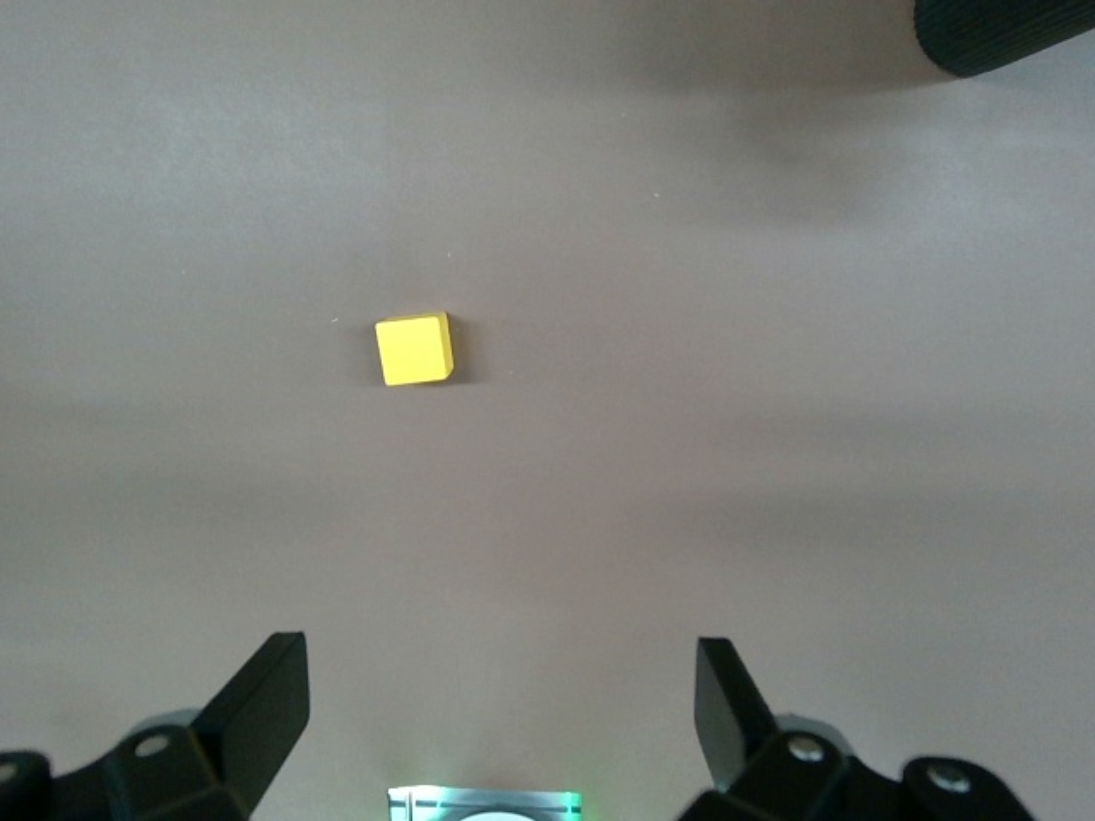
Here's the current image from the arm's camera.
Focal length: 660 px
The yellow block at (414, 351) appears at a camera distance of 52 centimeters.
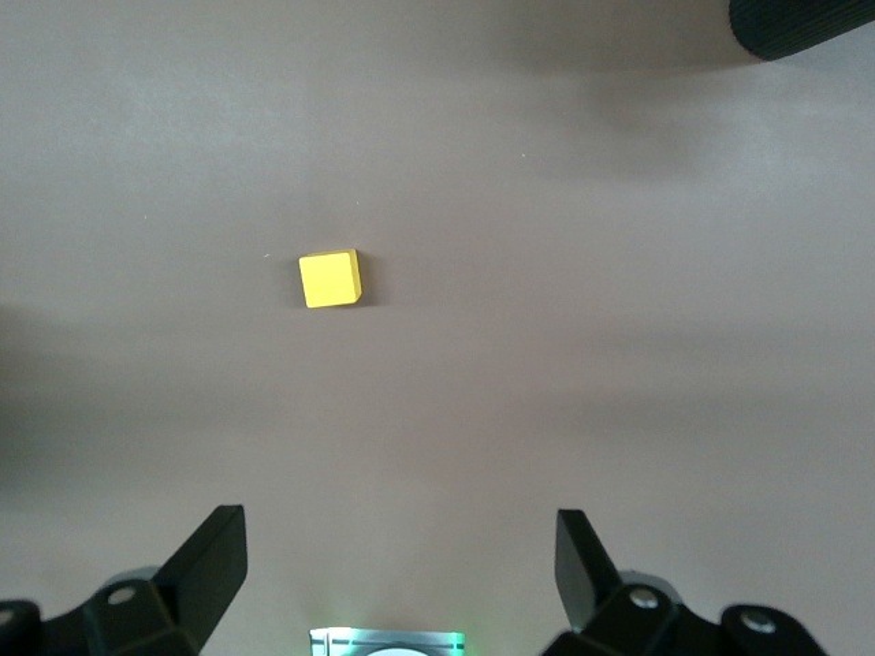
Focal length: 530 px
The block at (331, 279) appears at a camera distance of 52 centimeters.
